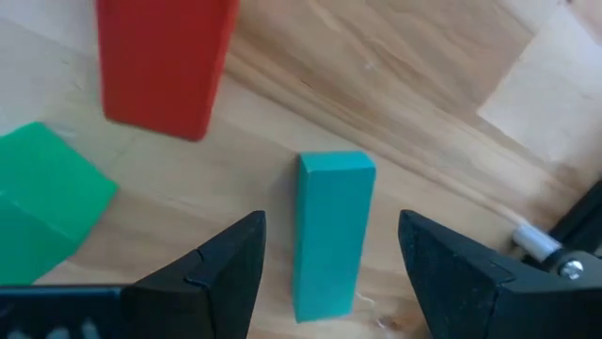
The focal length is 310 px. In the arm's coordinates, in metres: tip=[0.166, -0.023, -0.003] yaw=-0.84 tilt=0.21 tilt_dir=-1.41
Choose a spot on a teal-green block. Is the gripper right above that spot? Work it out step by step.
Teal-green block: pixel (337, 173)
Where the gripper would land: (336, 222)
Gap right in the picture ≈ -0.001 m
Gap up in the picture ≈ 0.020 m
Picture right, in the arm's axes = (cos(yaw), sin(yaw)) = (cos(-0.84), sin(-0.84)) = (0.667, -0.745)
Picture up, in the arm's axes = (-sin(yaw), cos(yaw)) = (0.745, 0.667)
Move = gap right × picture right + gap up × picture up = -0.001 × (0.667, -0.745) + 0.020 × (0.745, 0.667) = (0.014, 0.014) m
Goal = tip + move = (0.166, -0.023) + (0.014, 0.014) = (0.180, -0.009) m
Distance to move = √(0.014² + 0.014²) = 0.01980 m
Lined up (within 0.02 m)? 0.01980 < 0.02, so yes
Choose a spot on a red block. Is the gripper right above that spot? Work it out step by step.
Red block: pixel (164, 37)
Where the gripper would land: (336, 222)
Gap right in the picture ≈ -0.047 m
Gap up in the picture ≈ 0.062 m
Picture right, in the arm's axes = (cos(yaw), sin(yaw)) = (cos(-0.84), sin(-0.84)) = (0.667, -0.745)
Picture up, in the arm's axes = (-sin(yaw), cos(yaw)) = (0.745, 0.667)
Move = gap right × picture right + gap up × picture up = -0.047 × (0.667, -0.745) + 0.062 × (0.745, 0.667) = (0.015, 0.076) m
Goal = tip + move = (0.166, -0.023) + (0.015, 0.076) = (0.181, 0.053) m
Distance to move = √(0.015² + 0.076²) = 0.077 m
Lined up (within 0.02 m)? 0.077 ≥ 0.02, so no
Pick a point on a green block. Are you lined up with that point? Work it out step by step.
Green block: pixel (57, 192)
Where the gripper would land: (336, 222)
Gap right in the picture ≈ -0.079 m
Gap up in the picture ≈ 0.025 m
Picture right, in the arm's axes = (cos(yaw), sin(yaw)) = (cos(-0.84), sin(-0.84)) = (0.667, -0.745)
Picture up, in the arm's axes = (-sin(yaw), cos(yaw)) = (0.745, 0.667)
Move = gap right × picture right + gap up × picture up = -0.079 × (0.667, -0.745) + 0.025 × (0.745, 0.667) = (-0.034, 0.076) m
Goal = tip + move = (0.166, -0.023) + (-0.034, 0.076) = (0.132, 0.053) m
Distance to move = √((-0.034)² + 0.076²) = 0.083 m
Lined up (within 0.02 m)? 0.083 ≥ 0.02, so no
